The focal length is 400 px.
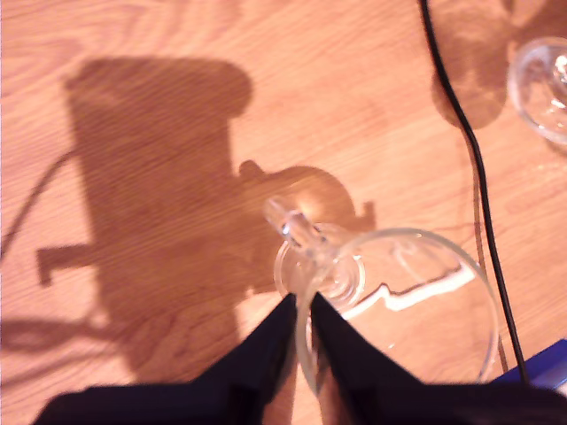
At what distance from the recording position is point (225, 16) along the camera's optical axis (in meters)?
0.23

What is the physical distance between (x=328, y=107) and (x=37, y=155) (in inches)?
6.34

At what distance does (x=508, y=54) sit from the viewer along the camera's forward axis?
0.28m

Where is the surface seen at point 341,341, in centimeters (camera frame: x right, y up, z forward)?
(1.2, -2.9, 9.7)

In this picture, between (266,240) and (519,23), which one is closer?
(266,240)

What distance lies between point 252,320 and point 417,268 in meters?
0.10

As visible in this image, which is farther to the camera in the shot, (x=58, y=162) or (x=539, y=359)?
(x=539, y=359)

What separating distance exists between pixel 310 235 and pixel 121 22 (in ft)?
0.51

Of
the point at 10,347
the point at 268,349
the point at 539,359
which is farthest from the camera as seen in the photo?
the point at 539,359

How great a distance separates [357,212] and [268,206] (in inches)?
2.21

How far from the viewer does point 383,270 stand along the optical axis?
0.24 meters

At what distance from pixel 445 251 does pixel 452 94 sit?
0.10 meters

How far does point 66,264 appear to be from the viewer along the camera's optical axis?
8.23 inches

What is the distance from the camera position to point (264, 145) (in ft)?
0.77

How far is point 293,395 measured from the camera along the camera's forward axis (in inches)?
8.78

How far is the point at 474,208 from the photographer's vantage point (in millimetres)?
267

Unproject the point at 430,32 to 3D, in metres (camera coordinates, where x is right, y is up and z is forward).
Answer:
(0.088, 0.121, 0.259)

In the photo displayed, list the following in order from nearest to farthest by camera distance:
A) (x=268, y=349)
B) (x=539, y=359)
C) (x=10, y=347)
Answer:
(x=268, y=349), (x=10, y=347), (x=539, y=359)

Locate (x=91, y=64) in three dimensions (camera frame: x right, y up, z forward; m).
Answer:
(-0.107, 0.083, 0.214)

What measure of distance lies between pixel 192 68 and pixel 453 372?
0.789 ft

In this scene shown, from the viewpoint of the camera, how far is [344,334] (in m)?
0.10

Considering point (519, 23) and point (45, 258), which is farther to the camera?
point (519, 23)

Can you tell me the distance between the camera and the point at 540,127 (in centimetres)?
28.1
